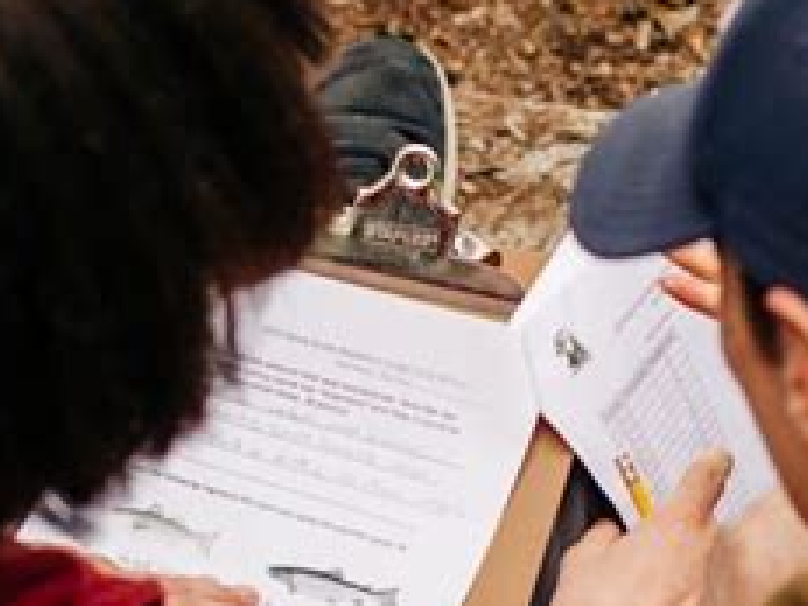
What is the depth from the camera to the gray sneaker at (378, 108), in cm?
260.7
